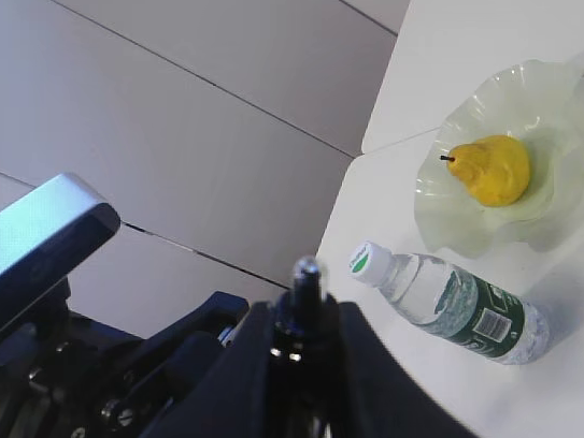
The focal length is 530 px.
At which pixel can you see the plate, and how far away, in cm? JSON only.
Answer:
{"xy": [563, 99], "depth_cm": 50.5}

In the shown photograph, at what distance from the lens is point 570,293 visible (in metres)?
0.442

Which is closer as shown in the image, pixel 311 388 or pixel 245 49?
pixel 311 388

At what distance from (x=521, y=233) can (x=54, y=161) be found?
1048 millimetres

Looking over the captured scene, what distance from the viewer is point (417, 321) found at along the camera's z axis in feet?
1.379

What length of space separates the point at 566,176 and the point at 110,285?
1.033m

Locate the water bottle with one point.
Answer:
(449, 303)

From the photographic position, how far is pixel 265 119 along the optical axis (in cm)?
141.4

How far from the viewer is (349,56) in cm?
153.8

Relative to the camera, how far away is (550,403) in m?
0.419

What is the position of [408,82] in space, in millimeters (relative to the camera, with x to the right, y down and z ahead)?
(199, -235, 896)

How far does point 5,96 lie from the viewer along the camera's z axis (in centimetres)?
118.2

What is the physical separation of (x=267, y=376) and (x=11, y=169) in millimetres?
1252

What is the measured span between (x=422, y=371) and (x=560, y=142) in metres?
0.276

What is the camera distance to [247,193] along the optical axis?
54.27 inches

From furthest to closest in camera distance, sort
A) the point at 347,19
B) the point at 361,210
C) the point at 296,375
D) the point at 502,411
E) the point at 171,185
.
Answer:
the point at 347,19, the point at 171,185, the point at 361,210, the point at 502,411, the point at 296,375

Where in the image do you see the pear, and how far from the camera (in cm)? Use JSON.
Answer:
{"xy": [488, 169], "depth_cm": 51.2}

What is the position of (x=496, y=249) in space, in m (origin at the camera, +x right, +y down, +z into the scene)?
(0.210, 0.032, 0.540)

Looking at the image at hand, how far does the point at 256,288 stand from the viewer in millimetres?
1370

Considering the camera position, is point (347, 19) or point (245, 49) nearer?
point (245, 49)
